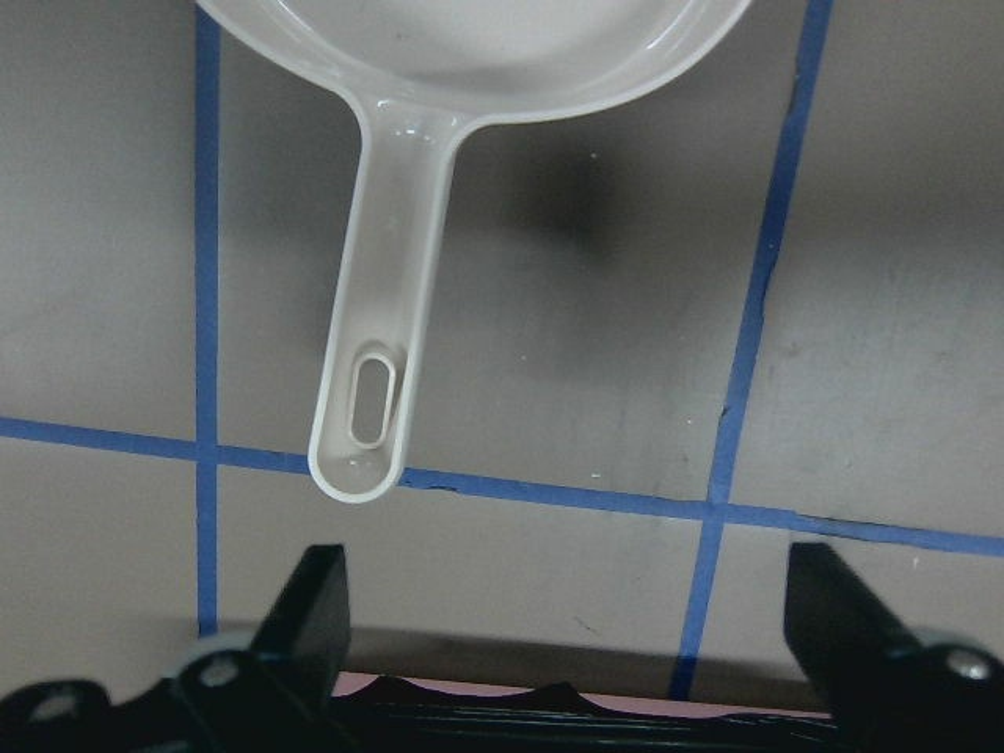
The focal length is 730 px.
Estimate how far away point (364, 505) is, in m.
0.341
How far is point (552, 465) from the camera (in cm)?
33.4
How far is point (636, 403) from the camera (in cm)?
32.6
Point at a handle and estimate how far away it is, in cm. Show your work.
Pixel: (410, 141)
Edges: (360, 501), (412, 105)
Size in pixels = √((412 - 360)² + (501 - 105)²) = 399 px
Real size ≈ 13.3 cm
Depth = focal length × real size / size in pixels = 730 × 13.3 / 399 = 24.3 cm
